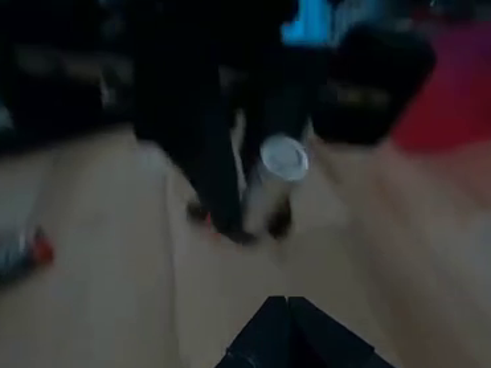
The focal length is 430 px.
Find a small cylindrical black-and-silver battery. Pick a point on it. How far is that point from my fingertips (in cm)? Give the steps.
Where the fingertips would meet: pixel (288, 313), depth ≈ 10.9 cm
Small cylindrical black-and-silver battery: pixel (278, 174), depth ≈ 13.9 cm
Forward = object depth − fingertip depth = 13.9 − 10.9 = 3.0 cm
Right of the fingertips ≈ 0.0 cm
Down from the fingertips ≈ -4.0 cm
Straight-line distance = √(forward² + right² + down²) = √(3.0² + 0.0² + (-4.0)²) = 5.0 cm
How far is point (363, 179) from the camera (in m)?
0.355
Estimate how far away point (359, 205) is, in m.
0.327
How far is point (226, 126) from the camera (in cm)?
16.4
